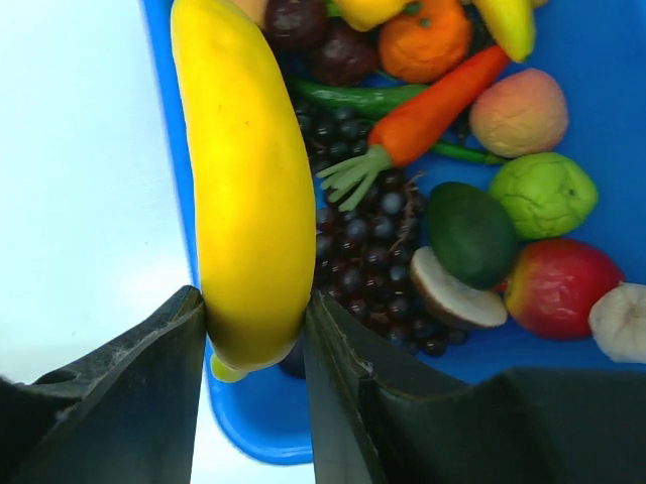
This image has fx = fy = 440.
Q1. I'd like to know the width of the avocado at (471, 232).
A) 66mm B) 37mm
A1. A) 66mm

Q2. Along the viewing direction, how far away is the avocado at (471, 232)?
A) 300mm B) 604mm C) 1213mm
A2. A) 300mm

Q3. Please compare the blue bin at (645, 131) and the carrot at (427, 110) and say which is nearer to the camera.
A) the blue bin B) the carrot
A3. A) the blue bin

